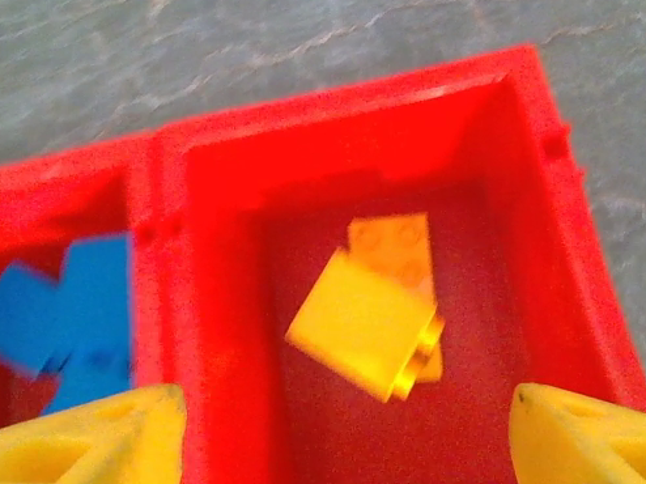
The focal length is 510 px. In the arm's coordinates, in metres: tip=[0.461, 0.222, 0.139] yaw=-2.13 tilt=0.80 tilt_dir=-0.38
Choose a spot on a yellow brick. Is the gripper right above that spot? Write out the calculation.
Yellow brick: at (368, 326)
Spot straight below the gripper: (391, 400)
Gap right in the picture ≈ -0.006 m
Gap up in the picture ≈ 0.023 m
Picture right, in the arm's axes = (cos(yaw), sin(yaw)) = (cos(-2.13), sin(-2.13)) = (-0.531, -0.848)
Picture up, in the arm's axes = (-sin(yaw), cos(yaw)) = (0.848, -0.531)
Move = gap right * picture right + gap up * picture up = -0.006 * (-0.531, -0.848) + 0.023 * (0.848, -0.531) = (0.023, -0.007) m
Target = tip + move = (0.461, 0.222) + (0.023, -0.007) = (0.484, 0.215) m
Length of the move = sqrt(0.023^2 + (-0.007)^2) = 0.024 m
Lined up (within 0.02 m)? 0.024 >= 0.02, so no
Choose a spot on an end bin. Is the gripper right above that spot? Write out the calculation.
End bin: at (551, 169)
Spot straight below the gripper: (391, 400)
Gap right in the picture ≈ 0.049 m
Gap up in the picture ≈ 0.060 m
Picture right, in the arm's axes = (cos(yaw), sin(yaw)) = (cos(-2.13), sin(-2.13)) = (-0.531, -0.848)
Picture up, in the arm's axes = (-sin(yaw), cos(yaw)) = (0.848, -0.531)
Move = gap right * picture right + gap up * picture up = 0.049 * (-0.531, -0.848) + 0.060 * (0.848, -0.531) = (0.025, -0.073) m
Target = tip + move = (0.461, 0.222) + (0.025, -0.073) = (0.486, 0.149) m
Length of the move = sqrt(0.025^2 + (-0.073)^2) = 0.077 m
Lined up (within 0.02 m)? 0.077 >= 0.02, so no
